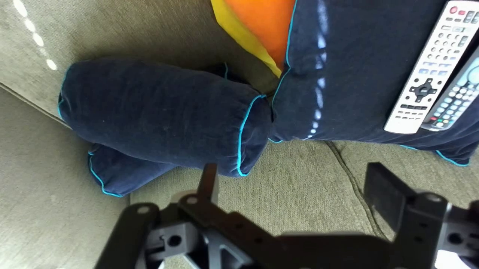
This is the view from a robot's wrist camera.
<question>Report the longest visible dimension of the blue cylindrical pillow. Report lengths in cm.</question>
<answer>around 40.7 centimetres</answer>
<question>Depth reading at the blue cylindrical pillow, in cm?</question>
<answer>around 45.9 centimetres</answer>
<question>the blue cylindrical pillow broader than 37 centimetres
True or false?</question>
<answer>false</answer>
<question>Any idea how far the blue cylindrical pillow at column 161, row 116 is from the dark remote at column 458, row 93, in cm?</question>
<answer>around 44.7 centimetres</answer>
